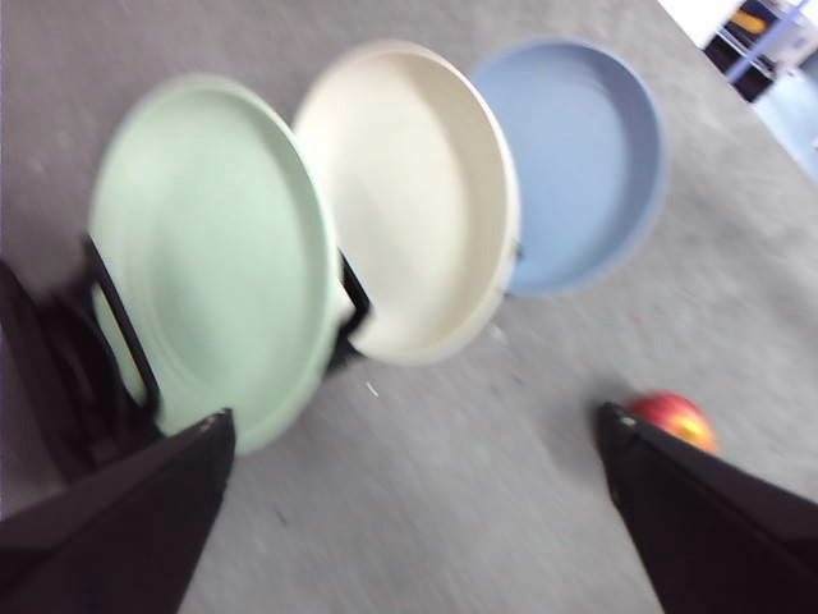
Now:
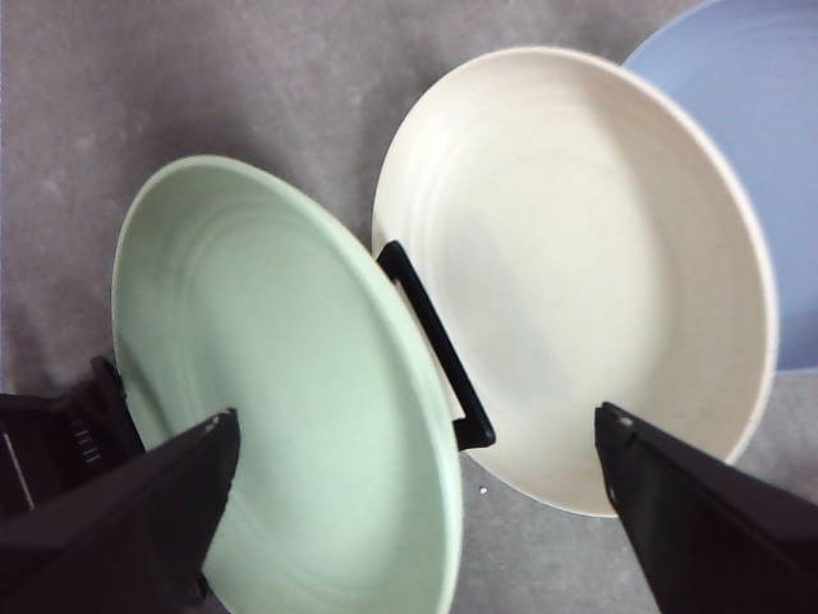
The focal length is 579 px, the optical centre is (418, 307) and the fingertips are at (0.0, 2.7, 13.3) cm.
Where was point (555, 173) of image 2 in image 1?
[401, 135]
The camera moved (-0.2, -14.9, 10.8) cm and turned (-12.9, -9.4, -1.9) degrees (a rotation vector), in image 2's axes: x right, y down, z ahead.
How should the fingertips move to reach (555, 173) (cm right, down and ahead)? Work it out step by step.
Same point in image 1: (401, 135)
Lens distortion: small
Without the rotation = (401, 135) rotated by (12.9, 9.4, 1.9) degrees = (509, -22)
Disparity in y = -22 − 173 = -195 px
Pixels from centre = -22 − 307 = -329 px
Depth = (focal length × move down − pixels from centre × move ahead) / disparity = (579 × (-14.9) − (-329) × 10.8) / (-195) = (-8627.1 − (-3553.2)) / (-195) = -5073.9 / (-195) = 26.0 cm
Right of the camera = (x − centre x) × depth / focal length = (555 − 418) × 26.0 / 579 = 6.2 cm
Down from the camera = (y − centre y) × depth / focal length = (173 − 307) × 26.0 / 579 = -6.0 cm
Offset = (right, down, depth) − fingertips = (6.2, -6.0, 26.0) − (0.0, 2.7, 13.3) = (6.2, -8.7, 12.7) cm
Between the fingers? no
